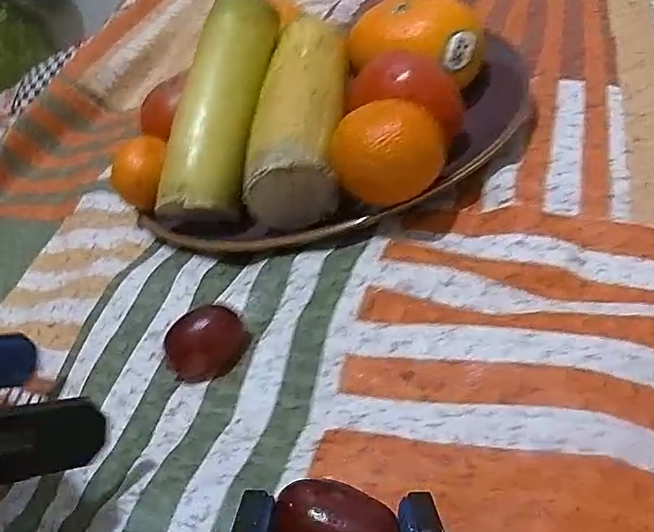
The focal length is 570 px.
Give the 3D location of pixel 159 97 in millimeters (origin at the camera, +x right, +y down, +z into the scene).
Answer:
(-79, -83, 257)

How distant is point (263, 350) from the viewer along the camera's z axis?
6.96 inches

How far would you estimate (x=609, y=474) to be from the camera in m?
0.12

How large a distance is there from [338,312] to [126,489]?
0.274 ft

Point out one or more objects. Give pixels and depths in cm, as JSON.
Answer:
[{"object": "dark red grape", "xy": [337, 528], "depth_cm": 10.1}]

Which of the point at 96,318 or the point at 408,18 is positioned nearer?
the point at 96,318

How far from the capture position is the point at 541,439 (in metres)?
0.13

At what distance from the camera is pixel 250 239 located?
8.10 inches

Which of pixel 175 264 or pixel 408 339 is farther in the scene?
pixel 175 264

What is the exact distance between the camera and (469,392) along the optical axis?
14.7 centimetres

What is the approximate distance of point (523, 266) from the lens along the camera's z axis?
6.99 inches

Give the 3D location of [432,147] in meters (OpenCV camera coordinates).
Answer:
(0.033, -0.039, 0.180)

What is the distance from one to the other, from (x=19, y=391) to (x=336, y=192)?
0.14 m

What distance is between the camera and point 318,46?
0.23 meters

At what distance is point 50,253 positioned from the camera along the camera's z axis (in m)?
0.27

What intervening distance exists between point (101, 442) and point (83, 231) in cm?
16.1

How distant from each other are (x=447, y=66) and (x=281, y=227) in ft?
0.33

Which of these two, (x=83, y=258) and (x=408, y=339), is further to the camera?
(x=83, y=258)
